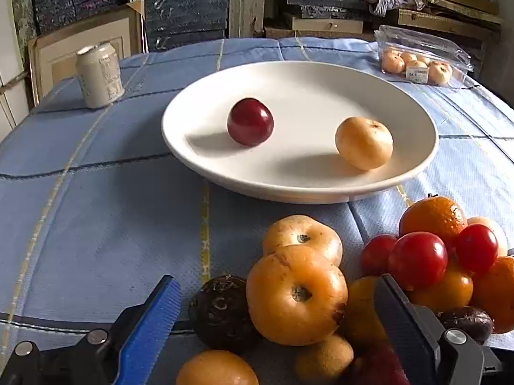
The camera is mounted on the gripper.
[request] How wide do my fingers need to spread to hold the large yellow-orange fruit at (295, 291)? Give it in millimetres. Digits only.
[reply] 41
